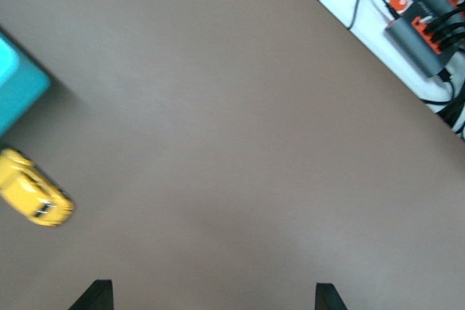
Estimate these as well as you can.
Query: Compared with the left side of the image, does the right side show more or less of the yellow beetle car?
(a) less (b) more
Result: a
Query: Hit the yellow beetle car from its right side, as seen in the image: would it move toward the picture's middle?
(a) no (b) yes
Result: a
